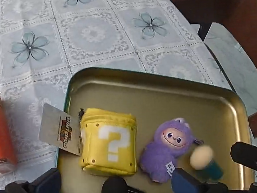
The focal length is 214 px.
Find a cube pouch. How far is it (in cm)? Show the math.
Pixel: (108, 142)
Edges: (108, 174), (108, 111)
Apparent size = 174 - 111 = 63 px
Real size ~ 7.3 cm
Distance = focal length * real size / apparent size = 214 * 7.3 / 63 = 24.8 cm
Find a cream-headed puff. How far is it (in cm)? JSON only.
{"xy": [204, 159], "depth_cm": 28.1}
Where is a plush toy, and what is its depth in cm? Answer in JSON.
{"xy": [163, 150], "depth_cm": 28.6}
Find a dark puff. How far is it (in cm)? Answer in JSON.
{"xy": [122, 191], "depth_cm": 25.4}
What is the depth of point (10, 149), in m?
0.25
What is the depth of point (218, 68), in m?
0.41
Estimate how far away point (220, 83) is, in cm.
39.0
